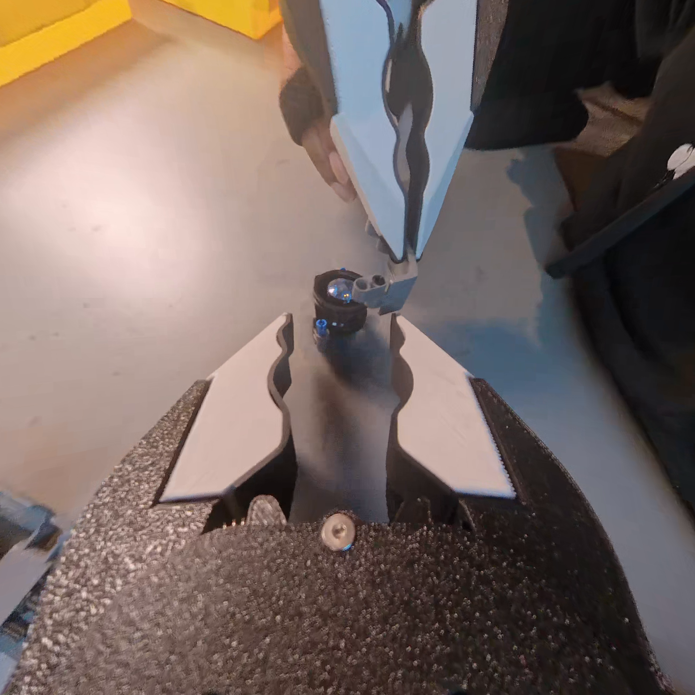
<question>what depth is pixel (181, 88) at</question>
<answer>That's 241 millimeters.</answer>
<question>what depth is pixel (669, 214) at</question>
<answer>That's 159 millimeters.</answer>
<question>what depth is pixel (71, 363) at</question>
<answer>That's 150 millimeters.</answer>
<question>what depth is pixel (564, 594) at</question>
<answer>That's 48 millimeters.</answer>
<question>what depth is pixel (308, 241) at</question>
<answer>That's 202 millimeters.</answer>
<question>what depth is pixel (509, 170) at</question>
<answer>That's 266 millimeters.</answer>
